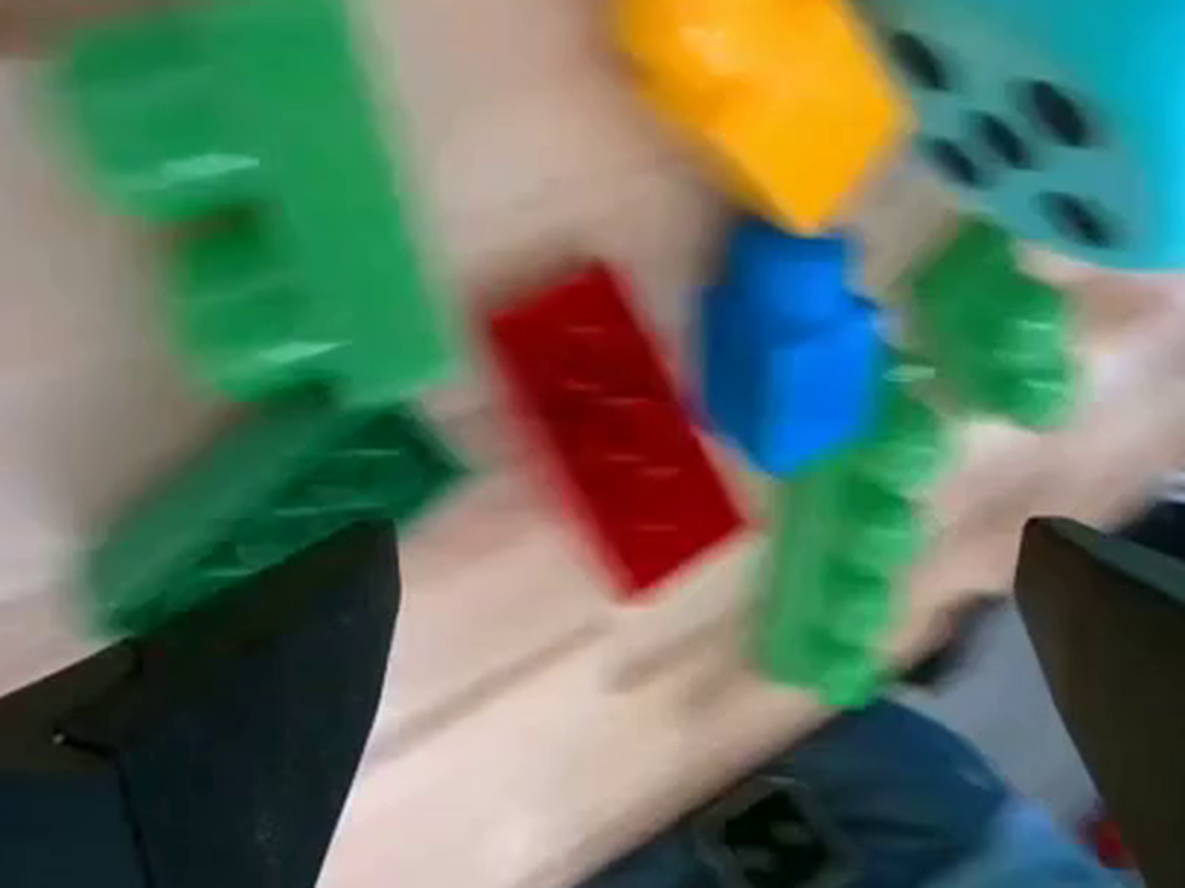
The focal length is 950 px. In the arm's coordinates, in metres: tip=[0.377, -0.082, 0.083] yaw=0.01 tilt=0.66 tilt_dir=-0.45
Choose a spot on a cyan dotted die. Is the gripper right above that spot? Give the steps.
Cyan dotted die: at (1151, 24)
Going straight down, the gripper lands at: (399, 257)
Gap right in the picture ≈ 0.099 m
Gap up in the picture ≈ 0.042 m
Picture right, in the arm's axes = (cos(yaw), sin(yaw)) = (cos(0.01), sin(0.01)) = (1.000, 0.010)
Picture up, in the arm's axes = (-sin(yaw), cos(yaw)) = (-0.010, 1.000)
Move = gap right × picture right + gap up × picture up = 0.099 × (1.000, 0.010) + 0.042 × (-0.010, 1.000) = (0.099, 0.043) m
Goal = tip + move = (0.377, -0.082) + (0.099, 0.043) = (0.476, -0.039) m
Distance to move = √(0.099² + 0.043²) = 0.108 m
Lined up (within 0.02 m)? 0.108 ≥ 0.02, so no
